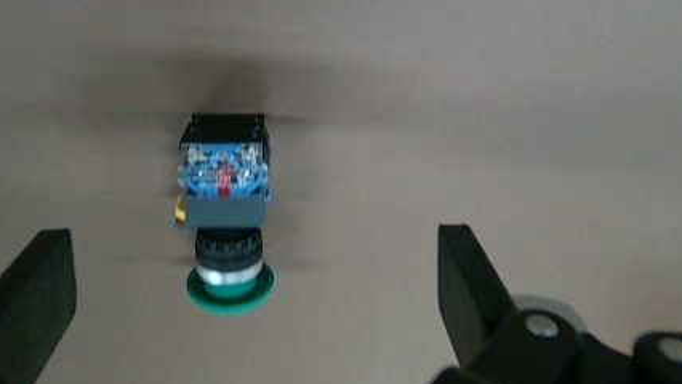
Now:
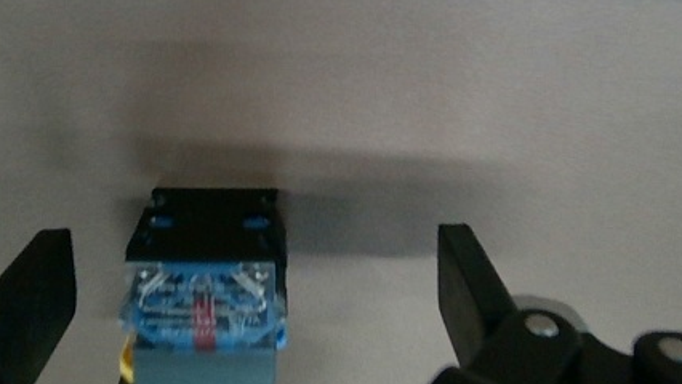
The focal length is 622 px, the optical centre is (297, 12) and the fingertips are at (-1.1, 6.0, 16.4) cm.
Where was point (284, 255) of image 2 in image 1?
[267, 143]
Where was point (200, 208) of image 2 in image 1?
[220, 122]
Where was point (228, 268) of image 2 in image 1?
[236, 146]
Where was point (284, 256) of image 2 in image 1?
[267, 144]
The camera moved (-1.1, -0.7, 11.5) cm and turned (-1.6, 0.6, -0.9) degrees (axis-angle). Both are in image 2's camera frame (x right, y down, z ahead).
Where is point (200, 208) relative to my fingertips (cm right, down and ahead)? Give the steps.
In image 1: (220, 122)
Lens distortion: small
Without the rotation = (220, 122) rotated by (1.6, -0.6, 0.9) degrees = (212, 103)
Parallax in y = 103 - 208 = -105 px
Pixels from centre = 103 - 12 = 91 px
Depth = (focal length · move down - pixels from centre · move ahead) / parallax = (622 · (-0.7) - 91 · 11.5) / (-105) = (-435.4 - 1046.5) / (-105) = -1481.9 / (-105) = 14.1 cm
Right of the camera = (x - centre x) · depth / focal length = (200 - 297) · 14.1 / 622 = -2.2 cm
Down from the camera = (y - centre y) · depth / focal length = (208 - 12) · 14.1 / 622 = 4.4 cm
From the fingertips = (right, down, depth) - fingertips = (-2.2, 4.4, 14.1) - (-1.1, 6.0, 16.4) = (-1.1, -1.6, -2.3) cm
Between the fingers? maybe
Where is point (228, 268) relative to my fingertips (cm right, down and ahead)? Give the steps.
In image 1: (236, 146)
Lens distortion: small
Without the rotation = (236, 146) rotated by (1.6, -0.6, 0.9) degrees = (228, 127)
Parallax in y = 127 - 268 = -141 px
Pixels from centre = 127 - 12 = 115 px
Depth = (focal length · move down - pixels from centre · move ahead) / parallax = (622 · (-0.7) - 115 · 11.5) / (-141) = (-435.4 - 1322.5) / (-141) = -1757.9 / (-141) = 12.5 cm
Right of the camera = (x - centre x) · depth / focal length = (228 - 297) · 12.5 / 622 = -1.4 cm
Down from the camera = (y - centre y) · depth / focal length = (268 - 12) · 12.5 / 622 = 5.1 cm
From the fingertips = (right, down, depth) - fingertips = (-1.4, 5.1, 12.5) - (-1.1, 6.0, 16.4) = (-0.3, -0.9, -3.9) cm
Between the fingers? maybe
